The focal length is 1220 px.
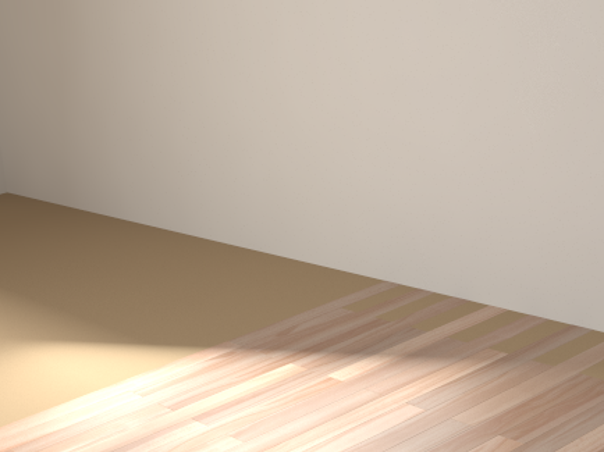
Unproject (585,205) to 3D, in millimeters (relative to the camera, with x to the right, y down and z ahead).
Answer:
(842, -63, 3650)

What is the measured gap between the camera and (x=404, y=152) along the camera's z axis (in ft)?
13.9

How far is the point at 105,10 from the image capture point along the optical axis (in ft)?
18.5

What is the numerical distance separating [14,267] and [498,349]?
245 centimetres

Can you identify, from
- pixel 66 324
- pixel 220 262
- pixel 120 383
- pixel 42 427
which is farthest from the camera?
pixel 220 262

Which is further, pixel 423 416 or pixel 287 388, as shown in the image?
pixel 287 388

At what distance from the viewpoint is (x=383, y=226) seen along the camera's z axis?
442cm

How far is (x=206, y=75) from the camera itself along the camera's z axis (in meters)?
5.09

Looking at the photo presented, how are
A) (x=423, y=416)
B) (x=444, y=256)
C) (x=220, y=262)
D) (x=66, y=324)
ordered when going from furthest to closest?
(x=220, y=262) > (x=66, y=324) > (x=444, y=256) > (x=423, y=416)

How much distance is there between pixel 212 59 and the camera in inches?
198

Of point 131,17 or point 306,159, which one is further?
point 131,17

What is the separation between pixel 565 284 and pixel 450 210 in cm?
50

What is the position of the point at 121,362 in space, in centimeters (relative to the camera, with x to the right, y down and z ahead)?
(-57, 42, 403)

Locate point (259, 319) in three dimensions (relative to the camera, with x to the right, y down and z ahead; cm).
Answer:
(-14, 31, 426)

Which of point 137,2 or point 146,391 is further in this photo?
point 137,2

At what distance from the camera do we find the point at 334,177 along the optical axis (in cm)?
458

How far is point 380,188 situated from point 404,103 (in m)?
0.36

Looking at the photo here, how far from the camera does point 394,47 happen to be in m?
4.13

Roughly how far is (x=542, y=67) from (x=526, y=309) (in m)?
0.80

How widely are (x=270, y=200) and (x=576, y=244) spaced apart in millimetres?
1559

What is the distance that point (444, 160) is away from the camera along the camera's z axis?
161 inches

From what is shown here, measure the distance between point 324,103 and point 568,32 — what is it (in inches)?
47.9

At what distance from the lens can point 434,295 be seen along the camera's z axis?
4258mm
